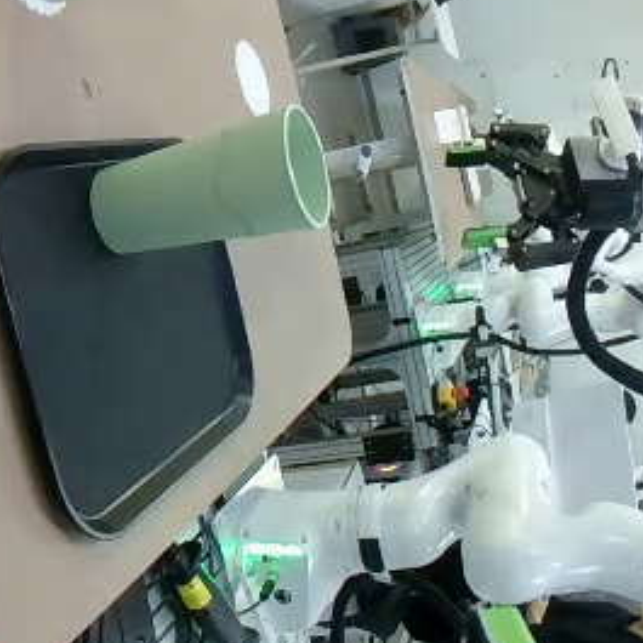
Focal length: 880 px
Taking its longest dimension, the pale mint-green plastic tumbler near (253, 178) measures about 17.0 centimeters.
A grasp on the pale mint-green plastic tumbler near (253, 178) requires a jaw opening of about 6.7 centimeters.
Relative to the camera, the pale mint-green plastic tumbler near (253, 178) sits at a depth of 56.2 centimeters.
